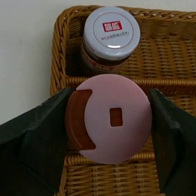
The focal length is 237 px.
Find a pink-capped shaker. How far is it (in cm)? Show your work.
Location: (113, 120)
Edges: (108, 74), (108, 163)
Apparent size = 163 - 74 = 89 px
Real size ≈ 4.7 cm
Depth = focal length * real size / apparent size = 237 * 4.7 / 89 = 12.5 cm
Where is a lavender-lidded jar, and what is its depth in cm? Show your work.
Location: (111, 36)
Edges: (82, 41), (139, 41)
Apparent size = 139 - 82 = 57 px
Real size ≈ 6.2 cm
Depth = focal length * real size / apparent size = 237 * 6.2 / 57 = 25.8 cm
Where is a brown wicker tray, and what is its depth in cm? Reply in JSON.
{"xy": [183, 17], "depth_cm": 33.5}
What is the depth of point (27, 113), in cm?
10.0
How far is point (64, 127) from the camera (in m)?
0.123
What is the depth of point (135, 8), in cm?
32.2
